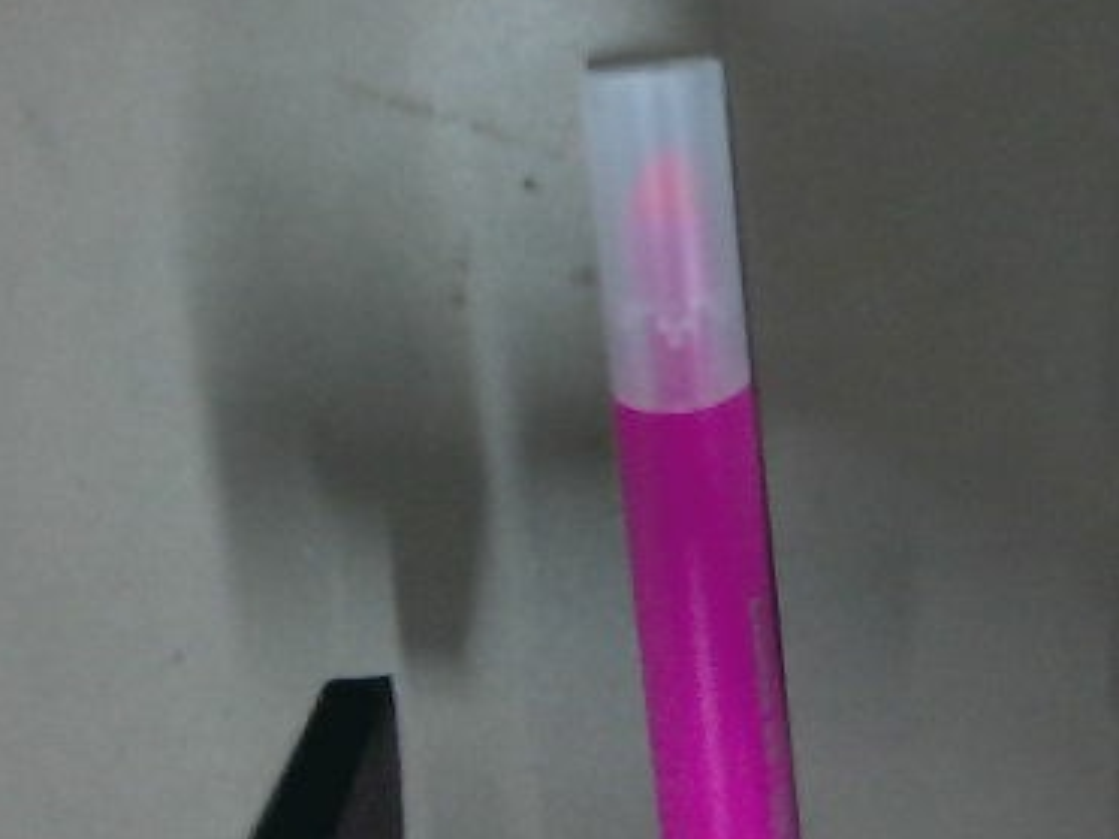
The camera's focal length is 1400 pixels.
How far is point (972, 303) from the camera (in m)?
0.155
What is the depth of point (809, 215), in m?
0.154
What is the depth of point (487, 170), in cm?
15.4
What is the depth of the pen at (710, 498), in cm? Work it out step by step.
Actual size ≈ 1.6 cm
Endpoints: (622, 507), (763, 493)
Size in pixels = √((763 - 622)² + (507 - 493)²) = 142 px
Depth = focal length × actual size / size in pixels = 1400 × 1.6 / 142 = 15.8 cm
